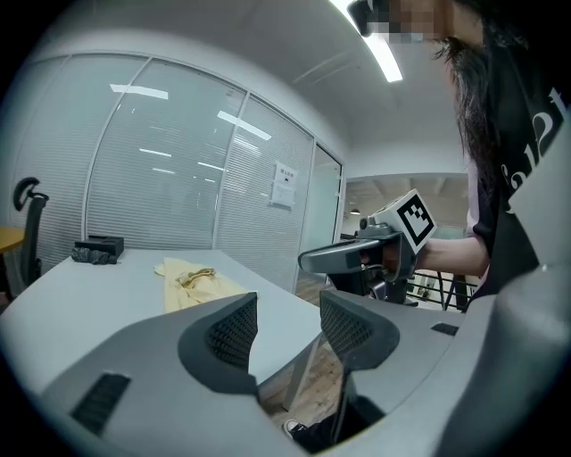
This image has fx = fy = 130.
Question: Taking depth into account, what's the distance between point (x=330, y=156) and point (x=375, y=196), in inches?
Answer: 106.1 in

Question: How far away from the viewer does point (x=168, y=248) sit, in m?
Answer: 0.837 m

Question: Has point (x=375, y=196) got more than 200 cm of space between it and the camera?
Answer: Yep

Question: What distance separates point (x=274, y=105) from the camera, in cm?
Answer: 122.3 cm

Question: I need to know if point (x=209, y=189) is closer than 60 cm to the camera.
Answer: Nope

